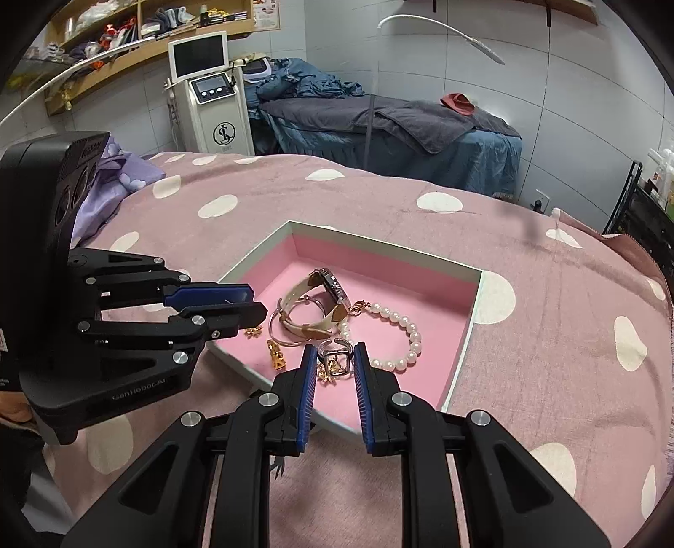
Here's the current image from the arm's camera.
Question: how far away is point 284,396 from the camera in this shot
Measure in centimetres.
Answer: 8.4cm

Question: Guess how far point 487,89 is from the lens. Measure in centimetres.
Answer: 85.7cm

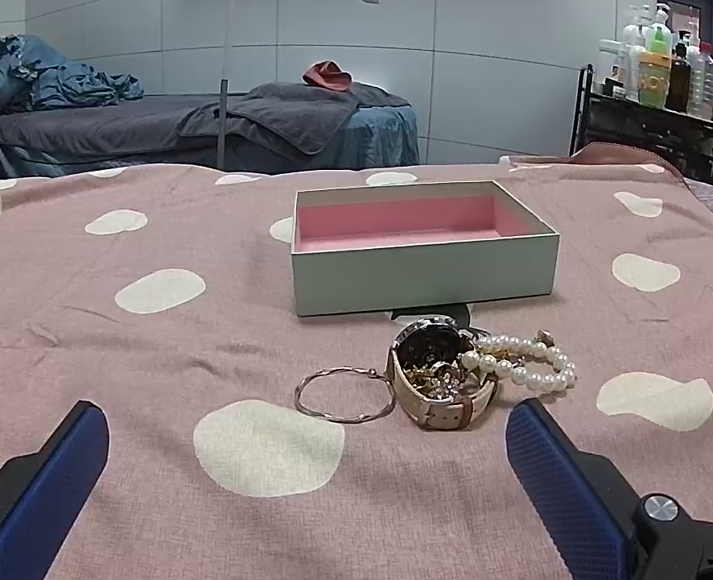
Question: how far away is point 154,325 from the camera in this shot
Measure in centimetres.
Answer: 31.0cm

Question: Guess how far point 48,125 is from the lens. Measure in centimetres.
Answer: 132.5cm

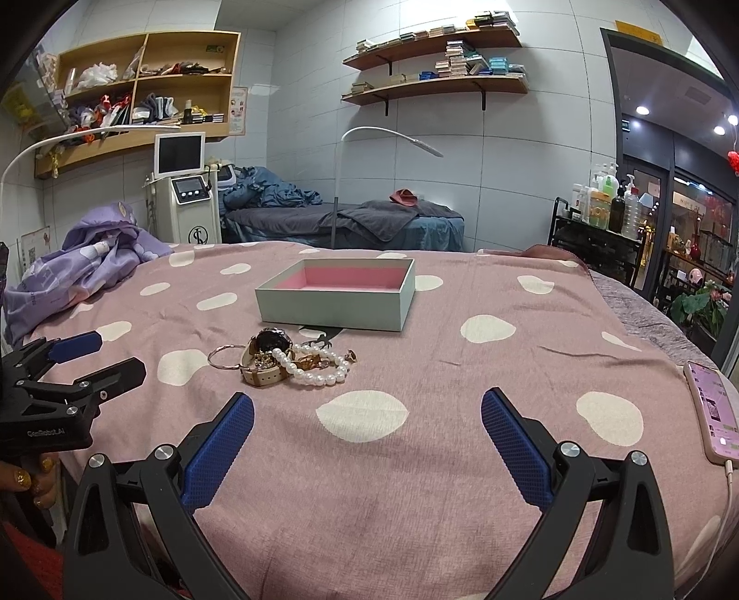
Question: how far away is point 360,385 from the camera in this shot
Measure in centimetres.
Answer: 24.2cm

Question: Guess how far point 592,305 is from the lens. Measure in centimetres.
Answer: 36.0cm

